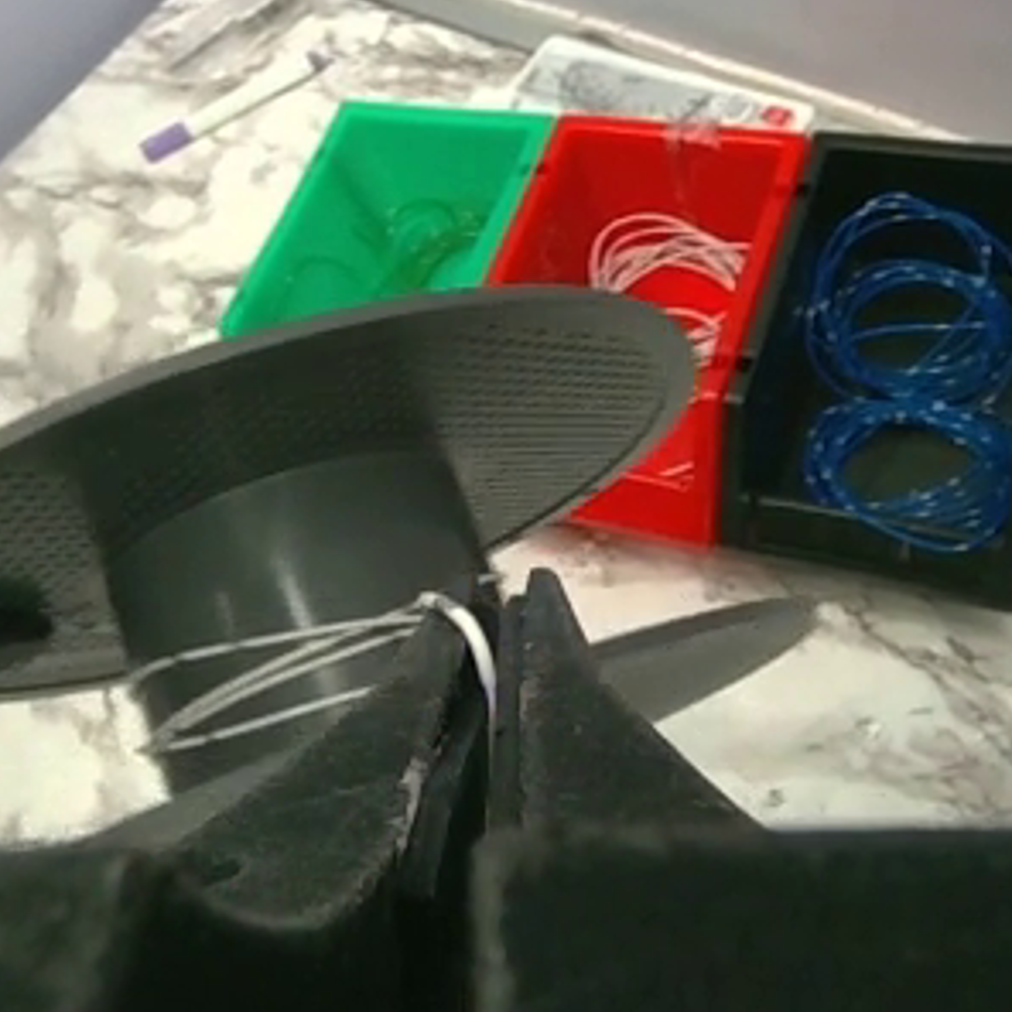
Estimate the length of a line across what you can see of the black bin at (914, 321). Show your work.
Physical size ≈ 18.0 cm
Edge pixels: (864, 570), (950, 145)
Apparent size = √((950 - 864)² + (570 - 145)²) = 434 px
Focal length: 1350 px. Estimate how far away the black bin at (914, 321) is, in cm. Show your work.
Distance = focal length · physical size / apparent size = 1350 · 18.0 / 434 = 56.0 cm
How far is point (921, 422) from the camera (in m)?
0.567
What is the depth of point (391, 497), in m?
0.264
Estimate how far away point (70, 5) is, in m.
0.919
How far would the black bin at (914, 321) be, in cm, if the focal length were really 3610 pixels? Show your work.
Distance = focal length · physical size / apparent size = 3610 · 18.0 / 434 = 149.7 cm
